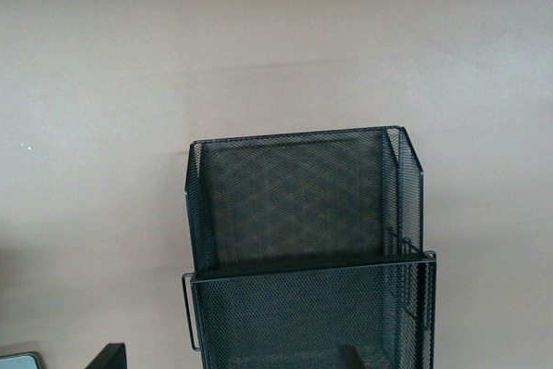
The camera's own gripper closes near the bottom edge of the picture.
How far does the hand have to reach forward to get level with the basket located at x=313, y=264? A rough figure will do.
20 cm
Which way is the basket from the gripper, left or right?
right
